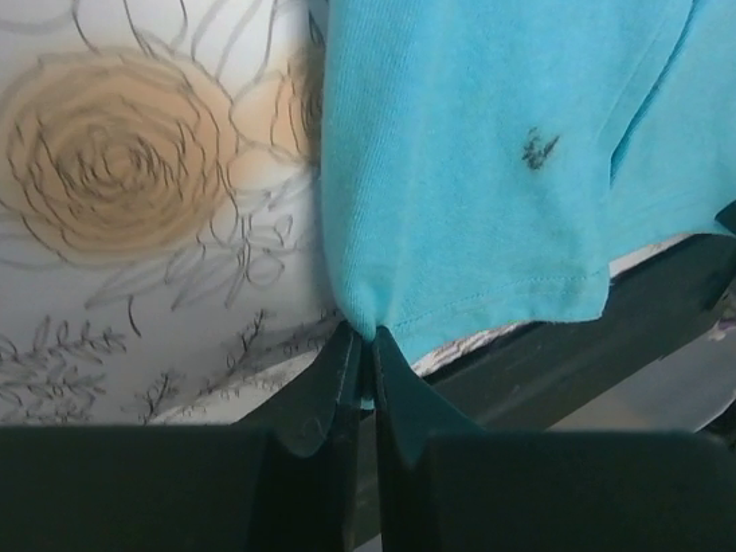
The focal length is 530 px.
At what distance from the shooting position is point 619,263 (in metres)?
0.232

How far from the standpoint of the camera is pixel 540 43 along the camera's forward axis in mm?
117

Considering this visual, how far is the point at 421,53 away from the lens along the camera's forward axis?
0.328 feet

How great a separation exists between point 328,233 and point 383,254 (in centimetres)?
1.5

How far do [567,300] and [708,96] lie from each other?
80mm

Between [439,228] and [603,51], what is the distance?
0.059 metres

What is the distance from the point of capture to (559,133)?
13.7 cm

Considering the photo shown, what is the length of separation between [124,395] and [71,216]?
5.1cm

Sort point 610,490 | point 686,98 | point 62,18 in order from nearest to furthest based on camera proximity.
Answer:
point 610,490 → point 62,18 → point 686,98

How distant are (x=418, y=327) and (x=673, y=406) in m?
0.492

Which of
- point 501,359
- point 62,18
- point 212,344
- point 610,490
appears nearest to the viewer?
point 610,490

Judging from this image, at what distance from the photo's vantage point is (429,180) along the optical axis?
0.412 ft

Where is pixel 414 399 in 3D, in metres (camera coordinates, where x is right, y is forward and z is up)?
(0.008, 0.089, -0.021)

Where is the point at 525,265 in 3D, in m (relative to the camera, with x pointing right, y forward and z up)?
(0.050, 0.166, 0.003)

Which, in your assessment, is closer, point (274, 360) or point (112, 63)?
point (112, 63)

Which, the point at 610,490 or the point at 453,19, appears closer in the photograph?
the point at 610,490

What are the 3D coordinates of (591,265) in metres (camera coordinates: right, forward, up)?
(0.074, 0.175, 0.004)

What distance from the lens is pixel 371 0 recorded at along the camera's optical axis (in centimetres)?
9.0

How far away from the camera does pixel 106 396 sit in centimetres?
12.1

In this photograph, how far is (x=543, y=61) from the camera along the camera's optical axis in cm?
12.0

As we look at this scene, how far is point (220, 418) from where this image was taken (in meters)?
0.149

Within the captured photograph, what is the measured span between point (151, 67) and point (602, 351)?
280mm

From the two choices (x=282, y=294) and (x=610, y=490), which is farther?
(x=282, y=294)
